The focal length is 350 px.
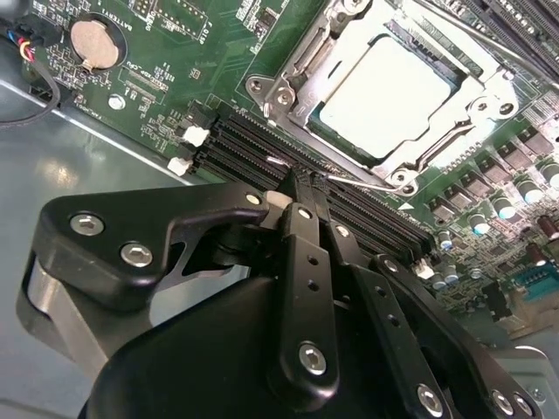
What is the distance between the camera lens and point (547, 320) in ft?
0.657

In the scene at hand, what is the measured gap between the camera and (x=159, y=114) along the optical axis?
0.169 meters

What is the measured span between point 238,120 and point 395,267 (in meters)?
0.095

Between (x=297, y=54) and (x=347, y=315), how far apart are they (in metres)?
0.103

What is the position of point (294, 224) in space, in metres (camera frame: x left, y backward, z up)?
(-0.005, -0.109, -0.005)

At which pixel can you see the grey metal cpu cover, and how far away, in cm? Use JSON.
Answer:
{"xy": [293, 83], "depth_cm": 14.8}

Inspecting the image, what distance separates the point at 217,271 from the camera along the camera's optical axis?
10.6 centimetres

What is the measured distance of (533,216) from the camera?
7.27 inches

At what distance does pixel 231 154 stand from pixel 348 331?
11.6 cm

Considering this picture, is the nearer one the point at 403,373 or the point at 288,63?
the point at 403,373

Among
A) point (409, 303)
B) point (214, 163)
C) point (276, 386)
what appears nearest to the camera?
point (276, 386)

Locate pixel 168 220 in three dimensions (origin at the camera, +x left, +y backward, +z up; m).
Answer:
(0.026, -0.083, -0.003)

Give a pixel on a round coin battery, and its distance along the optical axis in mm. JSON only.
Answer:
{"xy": [93, 44], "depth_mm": 145}

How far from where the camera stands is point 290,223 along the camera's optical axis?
109 mm

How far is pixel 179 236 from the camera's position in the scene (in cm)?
8.7

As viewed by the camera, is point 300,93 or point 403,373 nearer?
point 403,373

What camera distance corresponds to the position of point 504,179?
0.171m

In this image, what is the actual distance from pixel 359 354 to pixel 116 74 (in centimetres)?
15.5

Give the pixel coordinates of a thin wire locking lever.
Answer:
(367, 182)

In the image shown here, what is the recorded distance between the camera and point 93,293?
6.7cm

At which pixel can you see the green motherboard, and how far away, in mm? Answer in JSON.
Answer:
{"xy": [188, 52], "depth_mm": 149}
